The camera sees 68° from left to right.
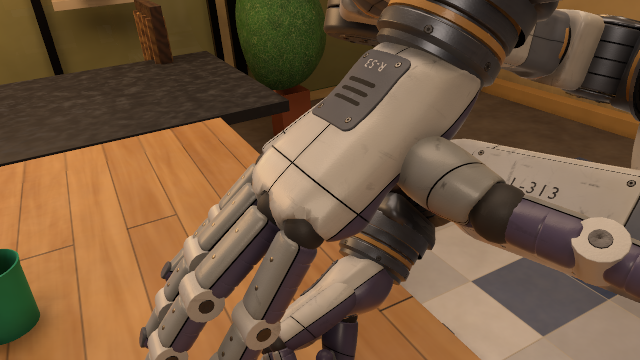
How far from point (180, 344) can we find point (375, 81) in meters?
0.137

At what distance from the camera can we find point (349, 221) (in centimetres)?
18.5

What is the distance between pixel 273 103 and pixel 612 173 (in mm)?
1361

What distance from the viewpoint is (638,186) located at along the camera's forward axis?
0.795 ft

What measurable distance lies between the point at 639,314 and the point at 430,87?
176.2cm

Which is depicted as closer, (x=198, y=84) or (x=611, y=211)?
(x=611, y=211)

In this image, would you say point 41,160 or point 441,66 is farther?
point 41,160

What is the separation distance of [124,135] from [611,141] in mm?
2650

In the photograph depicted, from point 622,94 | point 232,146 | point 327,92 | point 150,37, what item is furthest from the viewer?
point 327,92

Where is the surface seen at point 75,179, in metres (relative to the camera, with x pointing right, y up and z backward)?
(-0.489, 0.001, -0.949)

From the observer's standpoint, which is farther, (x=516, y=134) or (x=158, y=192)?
(x=516, y=134)

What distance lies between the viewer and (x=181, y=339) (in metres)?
0.199

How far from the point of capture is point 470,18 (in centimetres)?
19.0

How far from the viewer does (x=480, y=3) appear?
0.188 meters

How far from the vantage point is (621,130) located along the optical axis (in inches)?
110.63

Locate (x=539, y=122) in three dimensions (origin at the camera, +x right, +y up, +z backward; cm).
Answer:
(142.6, 37.3, -308.4)

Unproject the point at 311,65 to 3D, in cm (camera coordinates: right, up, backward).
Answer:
(-4.9, 66.3, -274.9)

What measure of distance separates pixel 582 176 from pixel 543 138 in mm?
2867

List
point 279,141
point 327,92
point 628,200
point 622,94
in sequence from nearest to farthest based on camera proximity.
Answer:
point 279,141
point 628,200
point 622,94
point 327,92

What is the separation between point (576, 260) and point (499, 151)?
0.550 feet

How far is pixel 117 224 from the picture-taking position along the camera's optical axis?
784mm

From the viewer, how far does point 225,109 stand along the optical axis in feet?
5.023

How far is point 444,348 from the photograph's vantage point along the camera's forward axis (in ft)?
1.675
